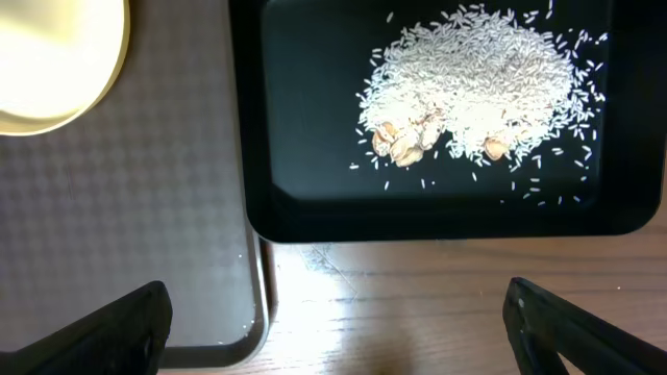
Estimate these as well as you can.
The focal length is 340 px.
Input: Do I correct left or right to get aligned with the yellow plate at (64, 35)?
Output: left
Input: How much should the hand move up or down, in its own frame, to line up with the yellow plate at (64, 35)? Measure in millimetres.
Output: up: 69 millimetres
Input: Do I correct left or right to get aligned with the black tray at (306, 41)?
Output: left
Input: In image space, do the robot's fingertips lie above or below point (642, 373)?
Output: above
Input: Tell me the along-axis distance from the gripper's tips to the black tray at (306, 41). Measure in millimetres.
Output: 201 millimetres
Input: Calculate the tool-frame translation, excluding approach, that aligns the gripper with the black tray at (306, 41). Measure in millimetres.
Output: left: 19 millimetres, up: 65 millimetres
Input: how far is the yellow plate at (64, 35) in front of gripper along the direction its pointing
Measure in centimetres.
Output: 21.2 centimetres
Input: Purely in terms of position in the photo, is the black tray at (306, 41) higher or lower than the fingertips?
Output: higher
